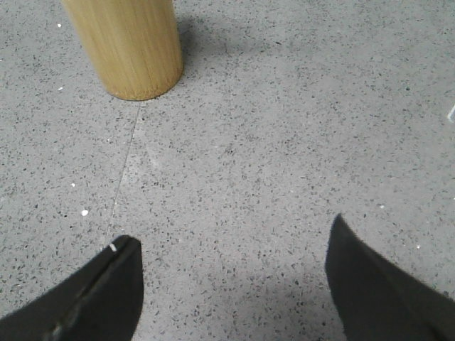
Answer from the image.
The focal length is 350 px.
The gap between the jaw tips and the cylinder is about 20.3 cm.
